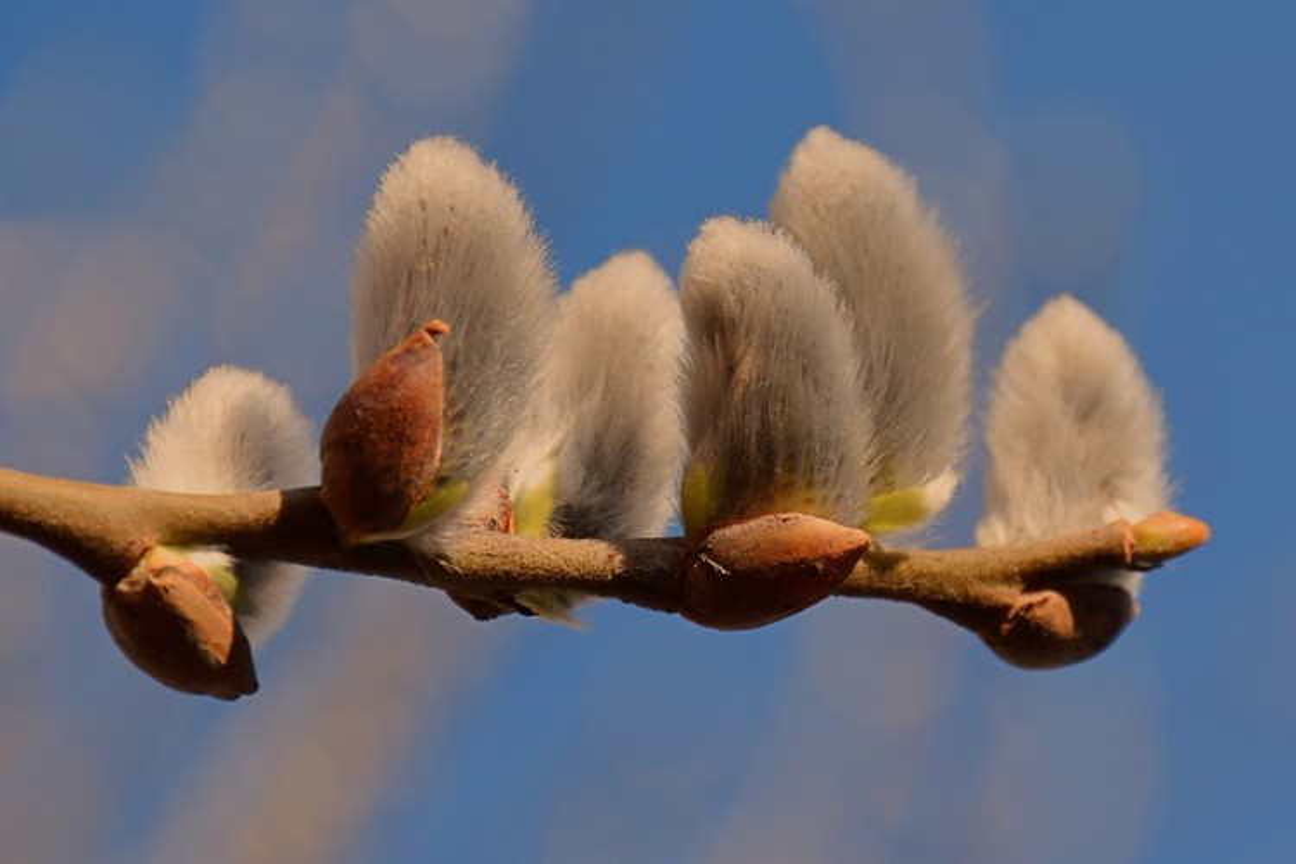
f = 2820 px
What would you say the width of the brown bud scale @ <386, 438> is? Maybe 5 mm.
